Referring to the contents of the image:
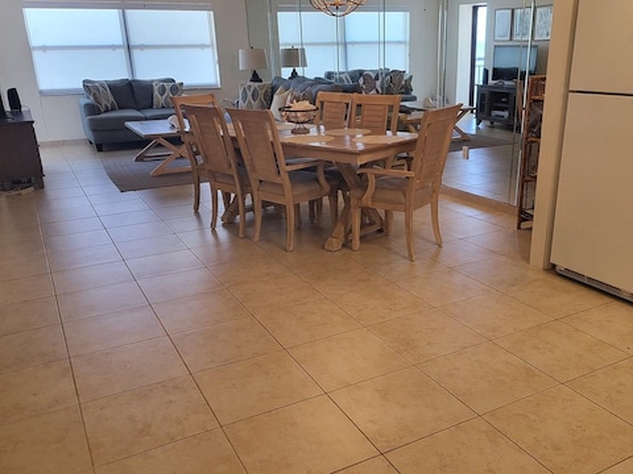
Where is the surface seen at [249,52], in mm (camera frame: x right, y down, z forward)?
(-909, -2556, 8272)

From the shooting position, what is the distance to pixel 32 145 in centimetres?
583

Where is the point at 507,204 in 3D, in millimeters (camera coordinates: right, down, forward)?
(1563, -264, 4695)

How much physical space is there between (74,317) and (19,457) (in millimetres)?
1134

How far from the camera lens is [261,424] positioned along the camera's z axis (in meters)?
2.11

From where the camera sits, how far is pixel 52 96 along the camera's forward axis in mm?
8807

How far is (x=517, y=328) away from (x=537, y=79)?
1915 mm

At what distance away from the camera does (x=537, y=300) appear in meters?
3.02

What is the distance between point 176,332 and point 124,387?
1.61 ft

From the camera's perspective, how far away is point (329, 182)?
13.9 feet

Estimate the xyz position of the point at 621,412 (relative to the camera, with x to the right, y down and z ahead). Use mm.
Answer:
(1128, 650, 2052)

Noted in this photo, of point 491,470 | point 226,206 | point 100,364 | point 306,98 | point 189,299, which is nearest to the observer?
point 491,470

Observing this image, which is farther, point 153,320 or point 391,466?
point 153,320

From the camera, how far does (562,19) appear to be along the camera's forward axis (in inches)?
118

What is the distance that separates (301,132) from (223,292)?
152cm

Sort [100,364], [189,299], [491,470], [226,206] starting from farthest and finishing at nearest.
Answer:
[226,206] > [189,299] > [100,364] > [491,470]

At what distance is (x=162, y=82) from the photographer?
346 inches

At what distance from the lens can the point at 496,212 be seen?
4.70 meters

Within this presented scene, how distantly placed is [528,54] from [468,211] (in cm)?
128

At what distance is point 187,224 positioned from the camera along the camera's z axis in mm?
4638

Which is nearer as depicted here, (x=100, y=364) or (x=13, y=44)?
(x=100, y=364)

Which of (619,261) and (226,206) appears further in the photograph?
(226,206)

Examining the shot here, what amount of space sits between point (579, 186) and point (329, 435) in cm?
194
